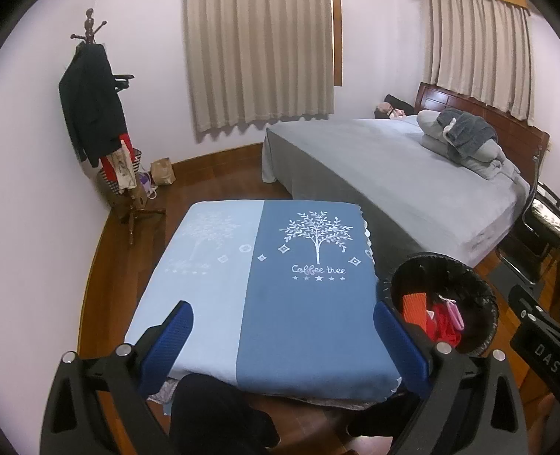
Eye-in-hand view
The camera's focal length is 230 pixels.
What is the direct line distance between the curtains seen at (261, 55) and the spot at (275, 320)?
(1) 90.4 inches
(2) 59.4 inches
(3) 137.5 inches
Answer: 1
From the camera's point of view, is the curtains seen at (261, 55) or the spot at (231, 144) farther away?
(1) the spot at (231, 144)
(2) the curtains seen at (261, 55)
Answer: 1
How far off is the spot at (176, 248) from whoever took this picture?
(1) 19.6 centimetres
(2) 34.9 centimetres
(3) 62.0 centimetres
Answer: 3
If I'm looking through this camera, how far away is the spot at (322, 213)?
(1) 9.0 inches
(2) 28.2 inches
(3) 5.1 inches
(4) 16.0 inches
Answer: 2
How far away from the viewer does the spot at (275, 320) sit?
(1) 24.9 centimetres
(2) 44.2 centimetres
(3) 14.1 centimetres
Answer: 2
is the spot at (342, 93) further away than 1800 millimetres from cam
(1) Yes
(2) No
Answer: 1
